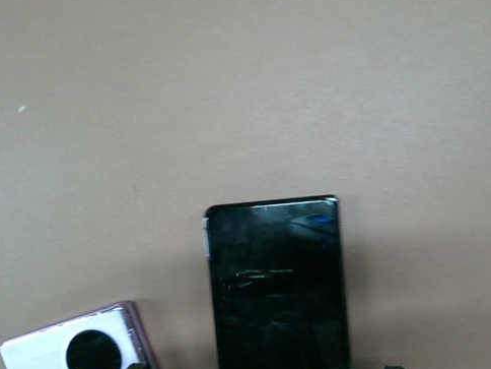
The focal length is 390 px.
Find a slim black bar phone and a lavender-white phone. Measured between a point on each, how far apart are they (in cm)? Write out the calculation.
Slim black bar phone: pixel (281, 331), depth ≈ 20.6 cm
Lavender-white phone: pixel (82, 368), depth ≈ 21.1 cm
Gap in the image plane ≈ 11.0 cm
Depth gap = 21.1 − 20.6 = 0.5 cm
Straight-line distance = √(gap in the image plane² + depth gap²) = √(11.0² + 0.5²) = 11.0 cm
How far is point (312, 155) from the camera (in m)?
0.210
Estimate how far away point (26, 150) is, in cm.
22.0
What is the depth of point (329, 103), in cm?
20.7
